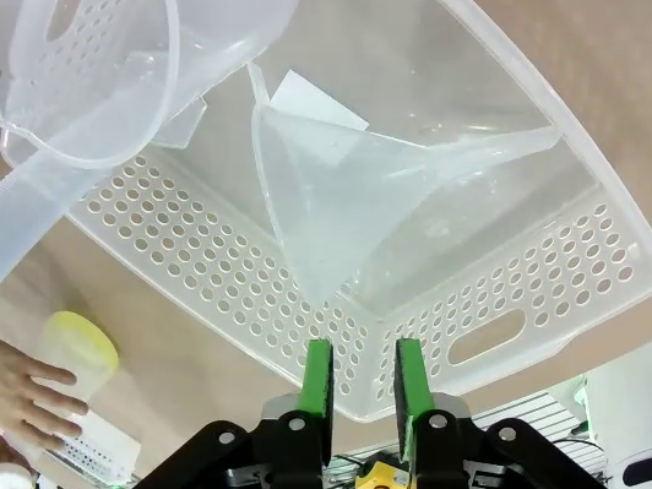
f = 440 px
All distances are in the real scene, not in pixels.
**Question:** I want to know how far pixel [441, 72] is from pixel [403, 93].
**Answer:** 2.2 cm

**Question:** I want to know how far pixel [330, 5] is from pixel [369, 329].
**Answer:** 21.6 cm

**Question:** I want to know how far pixel [631, 204] is from pixel [10, 287].
**Answer:** 62.7 cm

